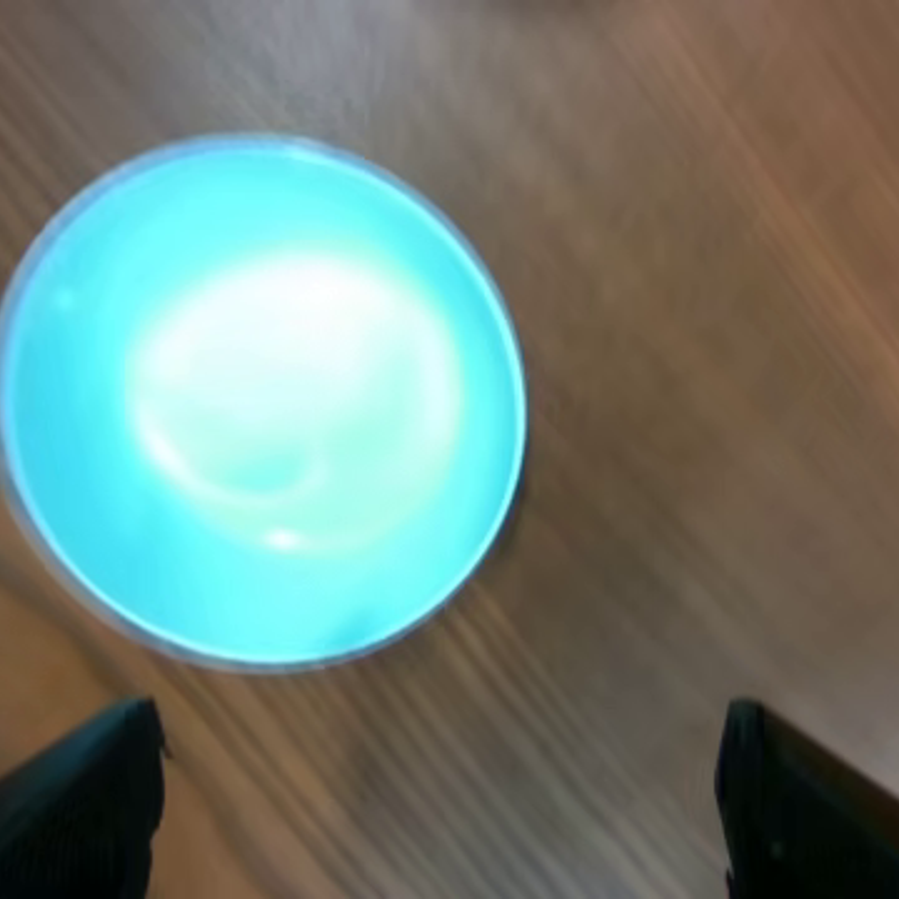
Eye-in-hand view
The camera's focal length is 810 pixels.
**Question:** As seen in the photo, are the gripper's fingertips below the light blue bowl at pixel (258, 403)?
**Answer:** Yes

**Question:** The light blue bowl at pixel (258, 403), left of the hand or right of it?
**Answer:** Left

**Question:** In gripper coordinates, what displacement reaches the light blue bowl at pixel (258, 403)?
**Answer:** 5.6 cm to the left / 2.0 cm down / 15.1 cm forward

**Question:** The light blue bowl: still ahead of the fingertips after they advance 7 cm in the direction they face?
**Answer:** Yes

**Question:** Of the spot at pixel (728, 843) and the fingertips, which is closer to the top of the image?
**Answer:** The fingertips

